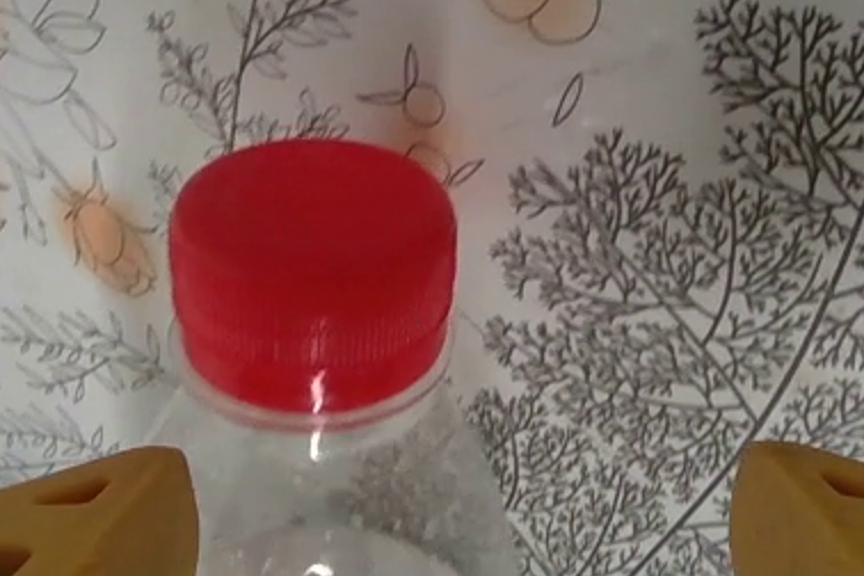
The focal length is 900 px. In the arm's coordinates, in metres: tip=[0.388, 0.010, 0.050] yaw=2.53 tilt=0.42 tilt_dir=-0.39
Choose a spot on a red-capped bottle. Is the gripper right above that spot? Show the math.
Red-capped bottle: pixel (337, 307)
Going straight down, the gripper lands at: (573, 282)
Offset right in the picture ≈ -0.014 m
Offset up in the picture ≈ 0.020 m (measured parallel to the ground, though from here the point appears below the landing spot)
Picture right, in the arm's axes = (cos(yaw), sin(yaw)) = (cos(2.53), sin(2.53)) = (-0.819, 0.574)
Picture up, in the arm's axes = (-sin(yaw), cos(yaw)) = (-0.574, -0.819)
Move = offset right * picture right + offset up * picture up = -0.014 * (-0.819, 0.574) + 0.020 * (-0.574, -0.819) = (0.000, -0.024) m
New position = tip + move = (0.388, 0.010) + (0.000, -0.024) = (0.388, -0.014) m
Length of the move = sqrt(0.000^2 + (-0.024)^2) = 0.024 m
Lined up (within 0.02 m)? 0.024 >= 0.02, so no
